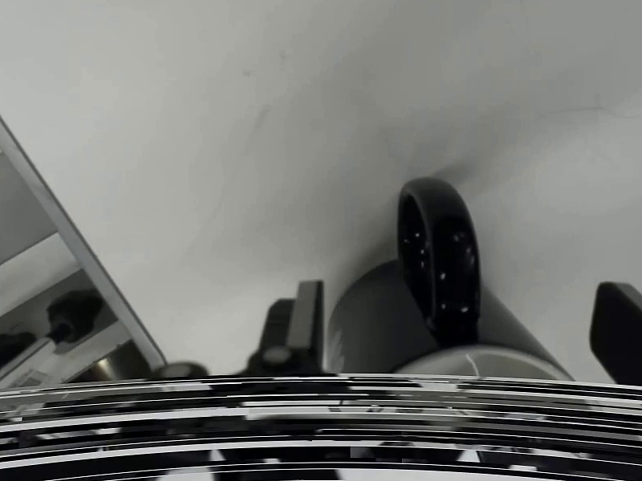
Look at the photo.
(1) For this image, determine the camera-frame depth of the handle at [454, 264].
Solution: 7.0 in
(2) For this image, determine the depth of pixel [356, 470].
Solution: 3.3 in
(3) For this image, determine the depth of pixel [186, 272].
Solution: 10.5 in
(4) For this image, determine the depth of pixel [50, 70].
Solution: 9.7 in
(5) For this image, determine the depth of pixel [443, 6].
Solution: 9.4 in
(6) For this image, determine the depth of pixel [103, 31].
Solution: 9.6 in
